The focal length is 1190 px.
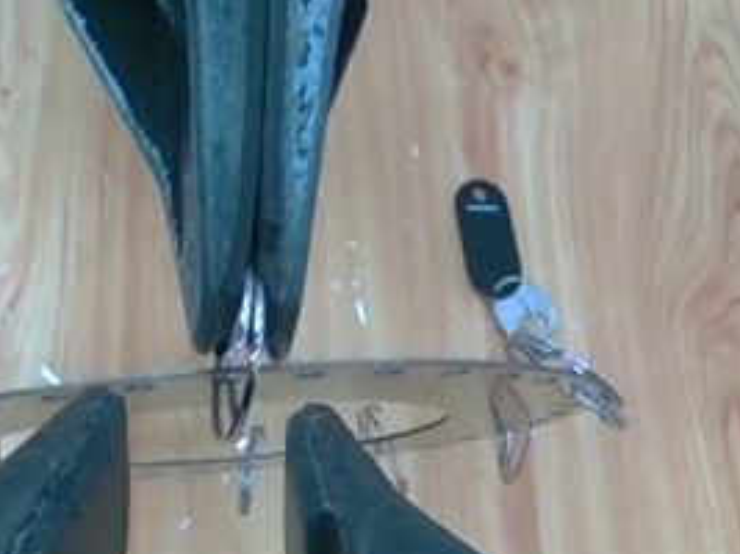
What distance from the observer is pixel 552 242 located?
1.541 feet

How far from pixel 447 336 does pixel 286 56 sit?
311 mm

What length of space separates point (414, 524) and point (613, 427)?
0.362 m

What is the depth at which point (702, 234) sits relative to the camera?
491mm

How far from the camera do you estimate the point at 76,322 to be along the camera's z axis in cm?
40.4

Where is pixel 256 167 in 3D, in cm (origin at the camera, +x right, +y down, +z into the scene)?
(-1.4, -1.3, 14.0)

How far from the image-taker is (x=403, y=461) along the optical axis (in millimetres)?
423

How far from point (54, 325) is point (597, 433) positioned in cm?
20.2

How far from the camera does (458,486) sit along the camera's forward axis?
1.397ft

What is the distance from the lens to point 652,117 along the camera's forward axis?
0.503 metres

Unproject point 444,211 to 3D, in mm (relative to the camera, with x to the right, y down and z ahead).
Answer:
(27, -25, 460)

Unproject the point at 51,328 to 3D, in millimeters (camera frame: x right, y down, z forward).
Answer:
(-110, 18, 401)

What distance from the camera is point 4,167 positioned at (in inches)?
16.32

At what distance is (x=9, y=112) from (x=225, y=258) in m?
0.312

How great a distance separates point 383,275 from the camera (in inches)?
17.48

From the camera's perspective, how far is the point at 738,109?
517mm
